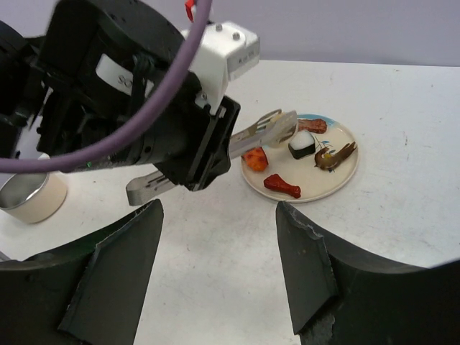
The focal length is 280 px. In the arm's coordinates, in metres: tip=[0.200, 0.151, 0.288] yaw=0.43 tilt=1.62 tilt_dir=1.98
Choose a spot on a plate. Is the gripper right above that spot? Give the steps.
Plate: at (318, 183)
Where the gripper would land: (284, 333)
Offset right in the picture ~ 0.085 m
Offset up in the picture ~ 0.213 m
Picture right, in the arm's axes = (cos(yaw), sin(yaw)) = (cos(0.43), sin(0.43)) = (0.909, 0.417)
Picture up, in the arm's axes = (-sin(yaw), cos(yaw)) = (-0.417, 0.909)
Move = offset right * picture right + offset up * picture up = 0.085 * (0.909, 0.417) + 0.213 * (-0.417, 0.909) = (-0.012, 0.229) m
New position = tip + move = (0.200, 0.151) + (-0.012, 0.229) = (0.188, 0.380) m
Distance to move = sqrt((-0.012)**2 + 0.229**2) = 0.229 m
Lined up (within 0.02 m)? 0.229 >= 0.02, so no
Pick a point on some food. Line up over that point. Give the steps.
Food: at (274, 182)
Where the gripper would land: (284, 333)
Offset right in the picture ~ 0.014 m, ignoring height (the point only appears left of the landing spot because of the viewpoint)
Offset up in the picture ~ 0.215 m
Picture right, in the arm's axes = (cos(yaw), sin(yaw)) = (cos(0.43), sin(0.43)) = (0.909, 0.417)
Picture up, in the arm's axes = (-sin(yaw), cos(yaw)) = (-0.417, 0.909)
Move = offset right * picture right + offset up * picture up = 0.014 * (0.909, 0.417) + 0.215 * (-0.417, 0.909) = (-0.077, 0.201) m
New position = tip + move = (0.200, 0.151) + (-0.077, 0.201) = (0.123, 0.352) m
Distance to move = sqrt((-0.077)**2 + 0.201**2) = 0.215 m
Lined up to begin with (within 0.02 m)? 0.215 >= 0.02, so no
